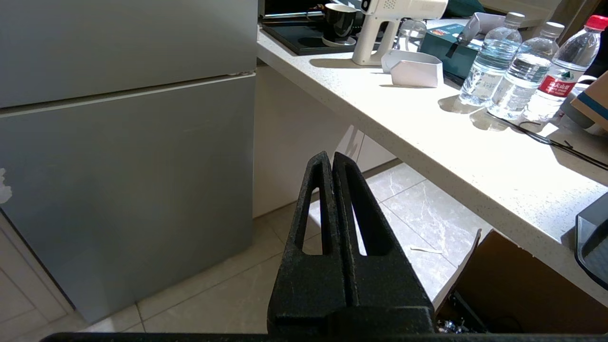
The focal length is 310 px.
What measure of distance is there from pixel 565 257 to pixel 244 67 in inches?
28.99

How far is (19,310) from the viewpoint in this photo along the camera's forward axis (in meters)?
0.899

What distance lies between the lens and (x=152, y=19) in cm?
60.8

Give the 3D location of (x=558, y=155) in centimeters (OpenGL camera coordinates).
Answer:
(48.7, 3.0, -58.6)

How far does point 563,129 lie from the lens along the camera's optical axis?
2.203ft

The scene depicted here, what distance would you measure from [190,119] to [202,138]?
6.9 centimetres

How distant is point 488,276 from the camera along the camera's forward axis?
3.614 ft

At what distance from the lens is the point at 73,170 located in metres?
0.681

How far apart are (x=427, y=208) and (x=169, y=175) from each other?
1.298m

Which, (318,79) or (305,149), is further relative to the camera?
(305,149)

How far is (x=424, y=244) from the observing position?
4.681 ft

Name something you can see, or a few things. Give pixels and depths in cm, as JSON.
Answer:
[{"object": "counter", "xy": [427, 128], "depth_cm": 59.8}, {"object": "fridge", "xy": [128, 156], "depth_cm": 74.0}]

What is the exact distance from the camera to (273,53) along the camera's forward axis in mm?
811

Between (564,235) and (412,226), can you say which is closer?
(564,235)

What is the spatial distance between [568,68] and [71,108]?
100.8 centimetres

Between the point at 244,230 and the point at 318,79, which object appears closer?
the point at 318,79

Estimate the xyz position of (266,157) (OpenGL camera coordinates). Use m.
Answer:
(-0.147, 0.052, -1.171)

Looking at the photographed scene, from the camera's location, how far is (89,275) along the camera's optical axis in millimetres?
872
